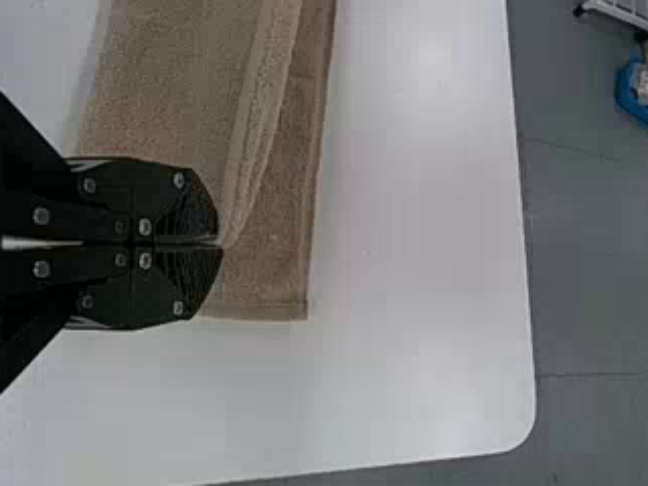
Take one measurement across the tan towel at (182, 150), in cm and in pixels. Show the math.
Physical size ≈ 16.0 cm
Edges: (77, 140), (317, 163)
Size in pixels = √((317 − 77)² + (163 − 140)²) = 241 px
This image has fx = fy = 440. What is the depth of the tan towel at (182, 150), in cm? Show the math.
Distance = focal length × physical size ÷ size in pixels = 440 × 16.0 ÷ 241 = 29.2 cm
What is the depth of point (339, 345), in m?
0.32
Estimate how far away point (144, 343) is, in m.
0.28
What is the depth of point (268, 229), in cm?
31.6
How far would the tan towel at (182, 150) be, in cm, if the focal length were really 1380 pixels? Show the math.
Distance = focal length × physical size ÷ size in pixels = 1380 × 16.0 ÷ 241 = 91.6 cm
